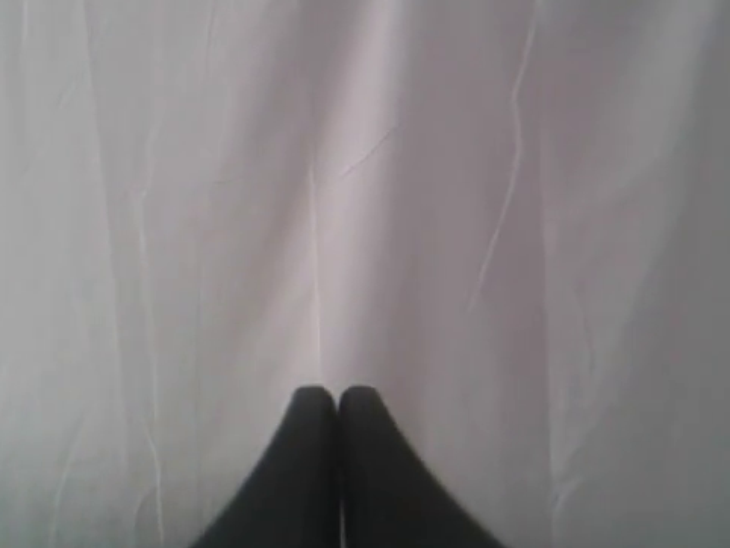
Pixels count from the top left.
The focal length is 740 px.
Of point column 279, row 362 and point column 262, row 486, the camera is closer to point column 262, row 486.
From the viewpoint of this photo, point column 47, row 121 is 88 centimetres away.
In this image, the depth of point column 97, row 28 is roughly 84 centimetres.
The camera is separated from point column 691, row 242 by 72 centimetres.
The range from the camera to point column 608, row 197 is 73 centimetres.
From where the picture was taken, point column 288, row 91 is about 79 centimetres away.
